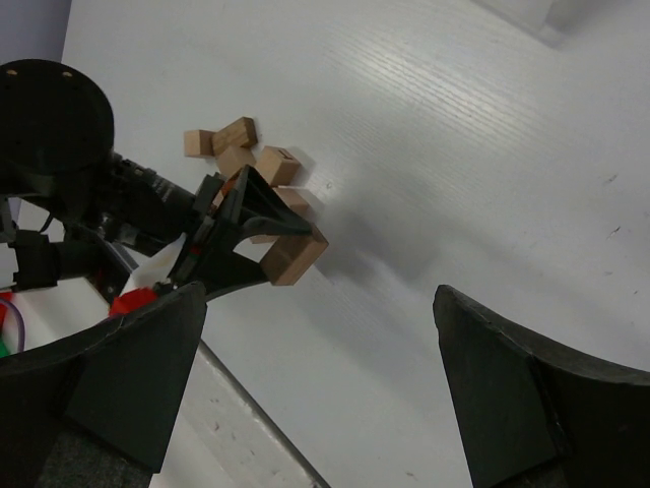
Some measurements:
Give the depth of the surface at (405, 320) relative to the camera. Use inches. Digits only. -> 14.5
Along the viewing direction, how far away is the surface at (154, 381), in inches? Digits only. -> 4.3
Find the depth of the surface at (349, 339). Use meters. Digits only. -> 0.404
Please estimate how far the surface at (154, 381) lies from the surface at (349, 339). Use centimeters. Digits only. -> 30.9
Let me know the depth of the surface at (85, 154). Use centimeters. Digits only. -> 19.4
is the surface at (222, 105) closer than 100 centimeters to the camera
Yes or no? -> yes
